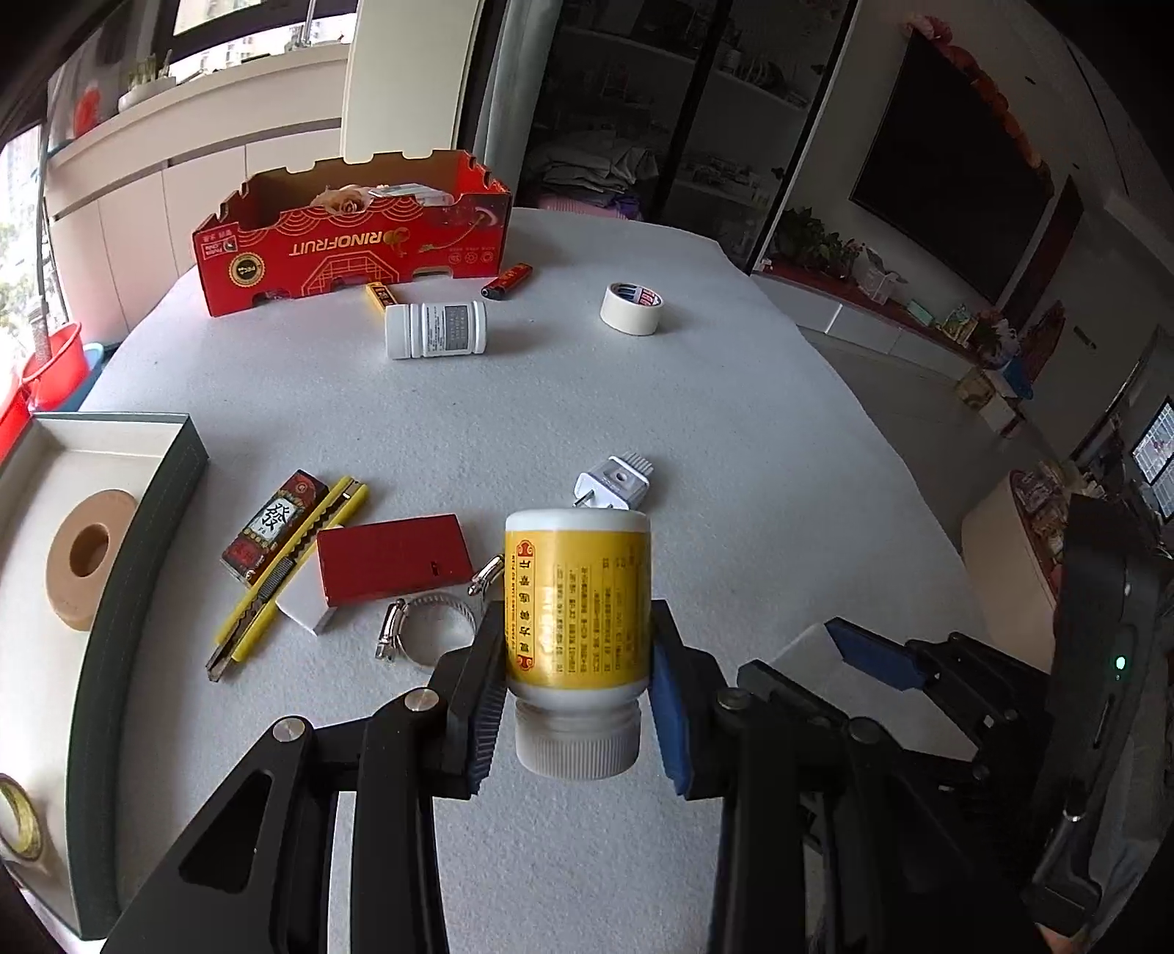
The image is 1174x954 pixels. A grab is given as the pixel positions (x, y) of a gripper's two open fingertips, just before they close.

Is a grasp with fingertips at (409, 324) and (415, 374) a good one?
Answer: Yes

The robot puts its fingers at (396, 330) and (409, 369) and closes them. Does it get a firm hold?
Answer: Yes

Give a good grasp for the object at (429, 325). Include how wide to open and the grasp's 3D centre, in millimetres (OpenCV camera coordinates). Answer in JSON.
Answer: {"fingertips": [[376, 350], [492, 346]], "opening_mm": 84, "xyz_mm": [-98, -107, 291]}

